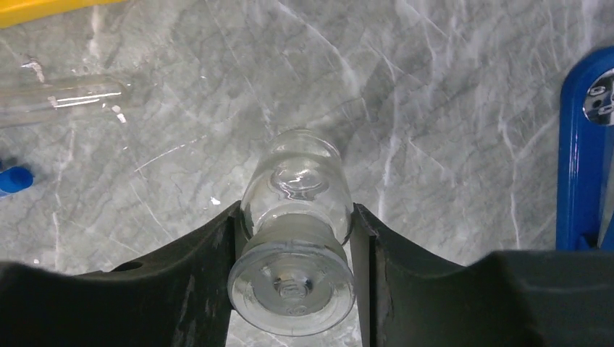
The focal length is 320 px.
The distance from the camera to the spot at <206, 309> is 9 cm.
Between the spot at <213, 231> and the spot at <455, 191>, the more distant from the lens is the spot at <455, 191>.
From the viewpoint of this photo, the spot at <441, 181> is 18 cm away.
